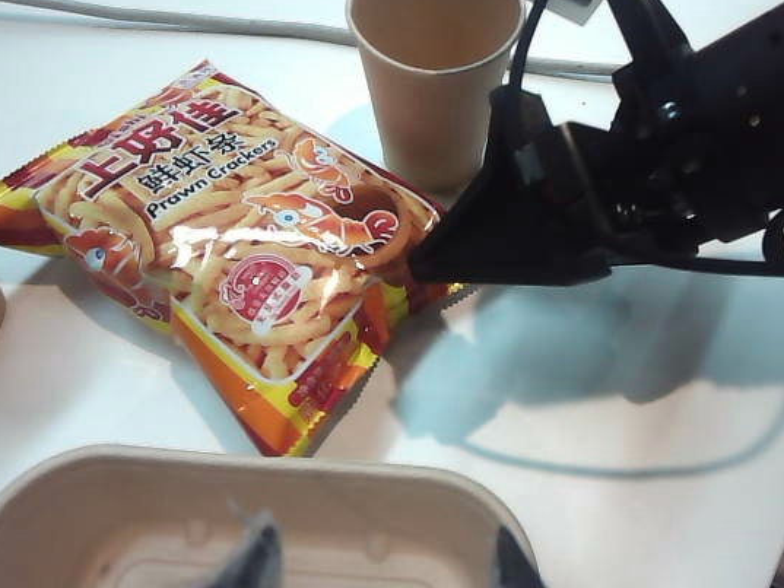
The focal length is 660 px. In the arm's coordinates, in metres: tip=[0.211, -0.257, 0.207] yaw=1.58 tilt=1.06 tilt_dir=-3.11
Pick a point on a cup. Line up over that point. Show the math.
Cup: pixel (434, 59)
Going straight down, the gripper lands: below the picture
Error right in the picture ≈ -0.004 m
Error up in the picture ≈ 0.242 m
Picture right, in the arm's axes = (cos(yaw), sin(yaw)) = (cos(1.58), sin(1.58)) = (-0.009, 1.000)
Picture up, in the arm's axes = (-sin(yaw), cos(yaw)) = (-1.000, -0.009)
Move = error right × picture right + error up × picture up = -0.004 × (-0.009, 1.000) + 0.242 × (-1.000, -0.009) = (-0.242, -0.006) m
New position = tip + move = (0.211, -0.257) + (-0.242, -0.006) = (-0.031, -0.263) m
Distance to move = √((-0.242)² + (-0.006)²) = 0.242 m
Lined up before moving (within 0.02 m)? 0.242 ≥ 0.02, so no
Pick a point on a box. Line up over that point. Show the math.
Box: pixel (143, 547)
Going straight down, the gripper lands: below the picture
Error right in the picture ≈ -0.112 m
Error up in the picture ≈ 0.030 m
Picture right, in the arm's axes = (cos(yaw), sin(yaw)) = (cos(1.58), sin(1.58)) = (-0.009, 1.000)
Picture up, in the arm's axes = (-sin(yaw), cos(yaw)) = (-1.000, -0.009)
Move = error right × picture right + error up × picture up = -0.112 × (-0.009, 1.000) + 0.030 × (-1.000, -0.009) = (-0.029, -0.112) m
New position = tip + move = (0.211, -0.257) + (-0.029, -0.112) = (0.182, -0.369) m
Distance to move = √((-0.029)² + (-0.112)²) = 0.116 m
Lined up before moving (within 0.02 m)? 0.116 ≥ 0.02, so no
